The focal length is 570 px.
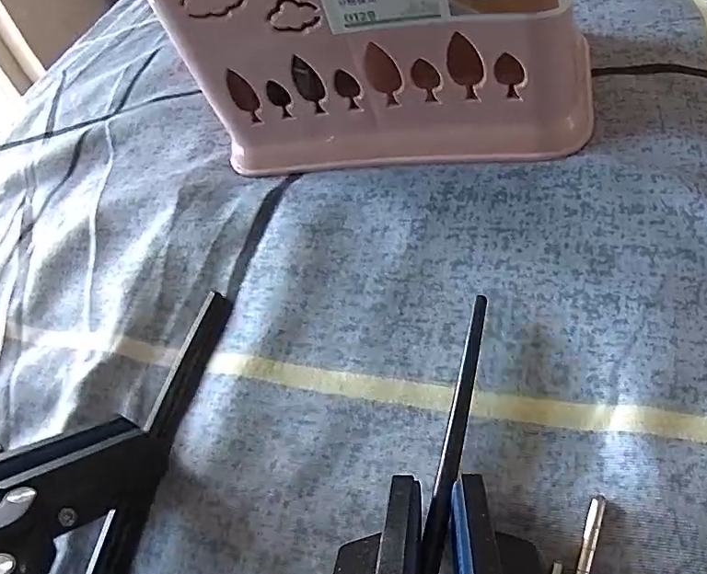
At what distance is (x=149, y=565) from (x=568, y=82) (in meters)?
0.194

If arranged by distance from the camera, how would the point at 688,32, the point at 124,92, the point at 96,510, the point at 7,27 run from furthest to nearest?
the point at 7,27 → the point at 124,92 → the point at 688,32 → the point at 96,510

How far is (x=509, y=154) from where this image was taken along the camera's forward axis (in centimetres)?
18.5

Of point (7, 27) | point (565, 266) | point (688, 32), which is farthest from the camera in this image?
point (7, 27)

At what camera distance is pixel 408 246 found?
173 mm

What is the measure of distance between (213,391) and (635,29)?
230mm

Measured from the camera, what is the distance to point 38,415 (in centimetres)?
18.7

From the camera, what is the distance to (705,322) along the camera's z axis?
12.6 centimetres

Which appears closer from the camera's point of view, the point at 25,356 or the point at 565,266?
the point at 565,266

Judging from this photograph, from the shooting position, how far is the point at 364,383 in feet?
0.492

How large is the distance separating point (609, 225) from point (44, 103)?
1.434 ft

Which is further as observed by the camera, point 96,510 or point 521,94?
point 521,94

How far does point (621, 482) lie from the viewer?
110 millimetres

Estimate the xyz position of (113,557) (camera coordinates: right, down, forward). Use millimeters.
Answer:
(-73, 76, 141)

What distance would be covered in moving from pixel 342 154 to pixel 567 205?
0.286 ft

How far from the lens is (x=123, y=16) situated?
491 millimetres

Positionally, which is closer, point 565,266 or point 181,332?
point 565,266

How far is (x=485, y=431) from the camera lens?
0.426ft

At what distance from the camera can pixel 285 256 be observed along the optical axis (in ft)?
0.615

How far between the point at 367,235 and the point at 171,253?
7.9 cm

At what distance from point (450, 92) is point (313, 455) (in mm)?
122

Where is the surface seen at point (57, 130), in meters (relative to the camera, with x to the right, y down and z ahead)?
(-0.209, -0.113, 0.349)

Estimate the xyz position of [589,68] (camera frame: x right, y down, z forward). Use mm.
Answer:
(93, -92, 206)
